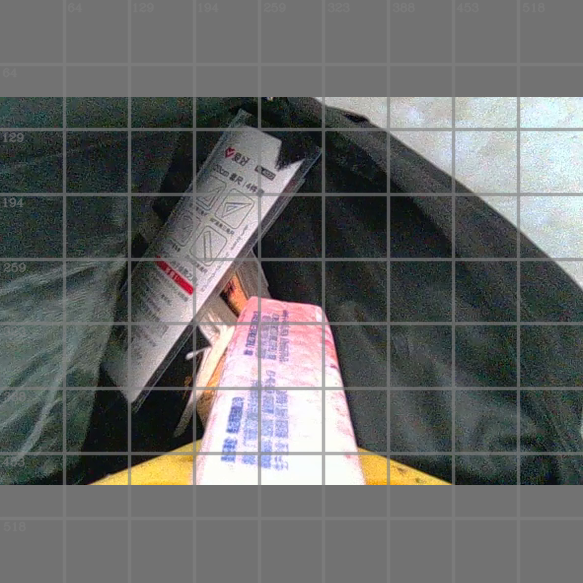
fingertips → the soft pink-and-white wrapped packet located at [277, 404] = 1.0 inches.
